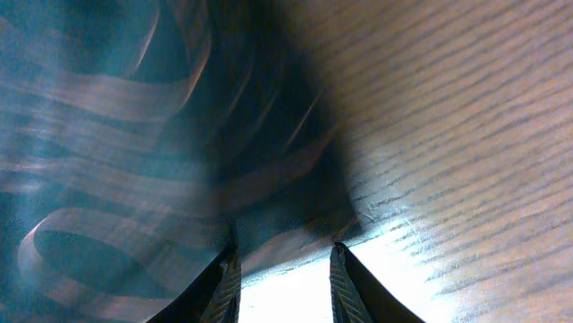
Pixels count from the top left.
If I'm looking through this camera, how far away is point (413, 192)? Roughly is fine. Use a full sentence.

Point (413, 192) lies at roughly 10 centimeters from the camera.

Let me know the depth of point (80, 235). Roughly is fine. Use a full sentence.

Point (80, 235) is at a depth of 12 centimeters.

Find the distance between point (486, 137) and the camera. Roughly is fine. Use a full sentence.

Point (486, 137) lies at roughly 10 centimeters from the camera.

